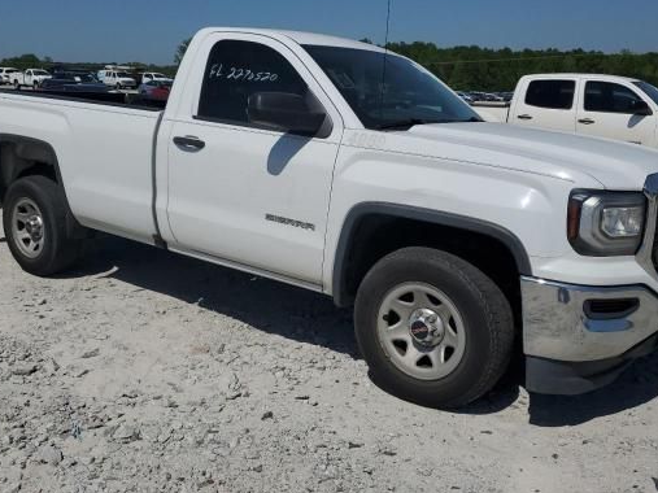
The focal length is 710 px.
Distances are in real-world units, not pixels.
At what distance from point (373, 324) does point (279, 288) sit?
193 centimetres

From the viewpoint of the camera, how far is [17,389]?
3.77 m

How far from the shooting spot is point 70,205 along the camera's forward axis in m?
5.23

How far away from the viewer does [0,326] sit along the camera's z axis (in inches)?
182

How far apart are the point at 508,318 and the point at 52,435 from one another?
220 cm

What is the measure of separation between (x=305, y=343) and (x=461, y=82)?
31569 mm

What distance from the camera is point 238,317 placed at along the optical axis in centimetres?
497

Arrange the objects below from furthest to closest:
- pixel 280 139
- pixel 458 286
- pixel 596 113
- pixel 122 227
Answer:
pixel 596 113, pixel 122 227, pixel 280 139, pixel 458 286

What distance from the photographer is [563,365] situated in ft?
10.7

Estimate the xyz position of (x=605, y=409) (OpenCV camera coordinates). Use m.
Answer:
(1.47, 0.87, 3.80)

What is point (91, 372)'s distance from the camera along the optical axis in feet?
13.2

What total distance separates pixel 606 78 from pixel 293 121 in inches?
333

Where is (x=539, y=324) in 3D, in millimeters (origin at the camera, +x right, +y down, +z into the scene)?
(949, 354, 3213)

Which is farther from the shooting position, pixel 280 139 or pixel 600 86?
pixel 600 86

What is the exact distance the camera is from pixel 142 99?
6.11 meters

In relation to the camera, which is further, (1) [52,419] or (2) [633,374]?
(2) [633,374]

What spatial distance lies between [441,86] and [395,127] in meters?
1.17

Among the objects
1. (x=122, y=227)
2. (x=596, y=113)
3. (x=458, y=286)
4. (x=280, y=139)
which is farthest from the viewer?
(x=596, y=113)

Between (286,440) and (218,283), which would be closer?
(286,440)

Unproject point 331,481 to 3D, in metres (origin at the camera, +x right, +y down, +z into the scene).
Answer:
(0.01, 1.01, 3.06)

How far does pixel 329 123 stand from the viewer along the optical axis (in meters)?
3.83

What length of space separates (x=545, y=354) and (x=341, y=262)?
3.78ft

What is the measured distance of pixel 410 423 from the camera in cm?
357
